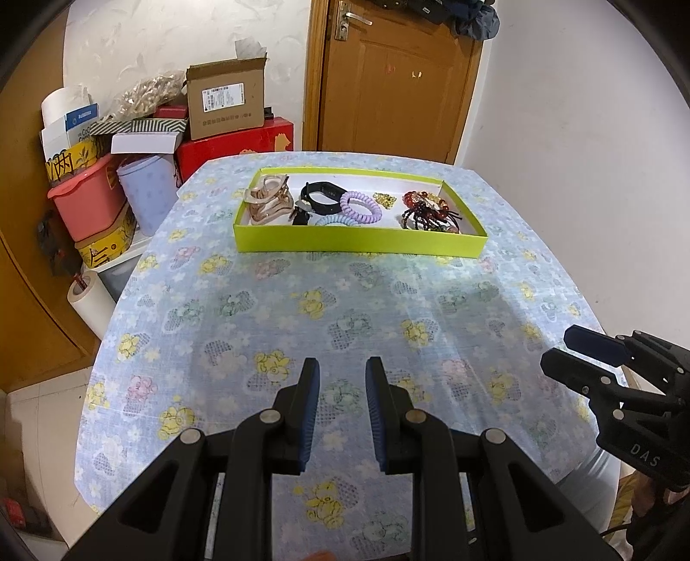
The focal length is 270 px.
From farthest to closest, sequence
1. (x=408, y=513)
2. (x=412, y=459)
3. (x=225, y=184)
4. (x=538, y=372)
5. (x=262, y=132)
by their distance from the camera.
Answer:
(x=262, y=132) → (x=225, y=184) → (x=538, y=372) → (x=408, y=513) → (x=412, y=459)

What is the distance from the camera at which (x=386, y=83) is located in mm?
836

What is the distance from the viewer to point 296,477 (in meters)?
0.132

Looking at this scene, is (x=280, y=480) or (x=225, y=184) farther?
(x=225, y=184)

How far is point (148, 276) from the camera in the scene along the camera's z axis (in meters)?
0.226

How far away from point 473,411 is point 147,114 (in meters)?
0.903

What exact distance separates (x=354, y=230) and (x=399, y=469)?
0.218 meters

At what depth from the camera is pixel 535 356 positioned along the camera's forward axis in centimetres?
20.2

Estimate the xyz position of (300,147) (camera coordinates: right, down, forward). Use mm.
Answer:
(-170, -618, 970)

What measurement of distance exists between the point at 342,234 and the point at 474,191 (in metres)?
0.344

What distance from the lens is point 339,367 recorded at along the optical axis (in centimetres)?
18.7

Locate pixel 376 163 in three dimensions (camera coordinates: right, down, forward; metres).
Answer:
(0.068, -0.254, 0.460)

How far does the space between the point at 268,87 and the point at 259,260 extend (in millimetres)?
889

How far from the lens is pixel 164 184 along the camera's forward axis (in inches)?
24.00

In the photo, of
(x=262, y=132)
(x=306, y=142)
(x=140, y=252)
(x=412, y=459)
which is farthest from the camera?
(x=306, y=142)

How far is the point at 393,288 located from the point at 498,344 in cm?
11.3

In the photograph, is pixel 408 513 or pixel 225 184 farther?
pixel 225 184

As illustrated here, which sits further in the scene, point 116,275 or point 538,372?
point 116,275

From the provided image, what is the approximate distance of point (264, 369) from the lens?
7.07 inches

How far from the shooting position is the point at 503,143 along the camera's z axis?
104.1 cm

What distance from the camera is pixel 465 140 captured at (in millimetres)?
1230

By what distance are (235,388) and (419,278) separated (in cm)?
19.4

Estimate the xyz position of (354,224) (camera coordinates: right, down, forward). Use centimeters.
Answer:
(1.5, -8.3, 30.0)
